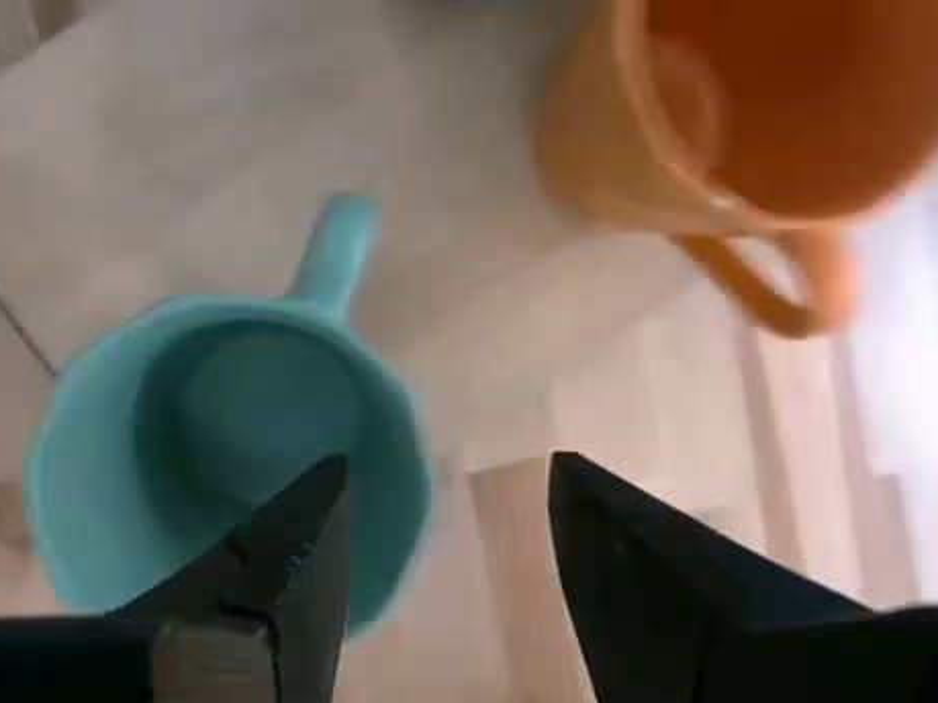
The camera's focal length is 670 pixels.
- Does dragging the orange mug at (771, 103) leftward take it away from the middle of the image?
- no
- From the camera's view, which side of the orange mug at (771, 103) should I push, right or left, to slide it away from the teal mug at (229, 460)?
- left
